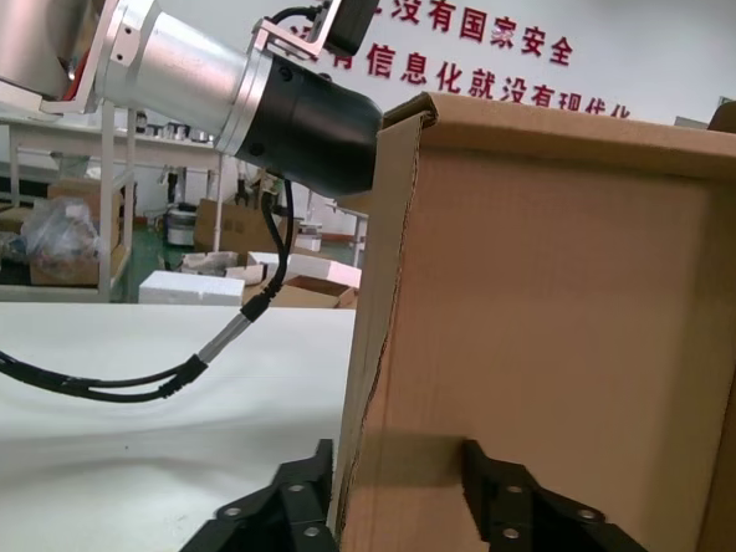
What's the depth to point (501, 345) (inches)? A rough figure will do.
I'd estimate 7 inches.
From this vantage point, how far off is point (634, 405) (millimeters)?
It's 189 millimeters away.
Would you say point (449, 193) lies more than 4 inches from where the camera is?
Yep.
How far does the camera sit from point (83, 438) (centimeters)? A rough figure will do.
It's roughly 39 centimeters from the lens.
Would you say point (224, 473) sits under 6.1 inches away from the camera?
Nope.
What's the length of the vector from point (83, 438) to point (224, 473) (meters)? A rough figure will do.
I'd say 0.12 meters.
